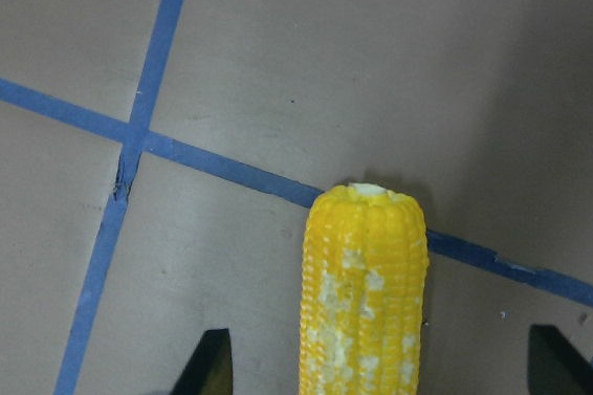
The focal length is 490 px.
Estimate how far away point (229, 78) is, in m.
0.22
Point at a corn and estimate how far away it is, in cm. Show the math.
Location: (363, 298)
Endpoints: (300, 297), (424, 302)
Span in pixels = √((424 − 300)² + (302 − 297)²) = 124 px
Actual span ≈ 5.0 cm
Distance from the camera = focal length × actual span ÷ span in pixels = 490 × 5.0 ÷ 124 = 19.8 cm
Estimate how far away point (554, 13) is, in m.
0.21
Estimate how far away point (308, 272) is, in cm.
19.4
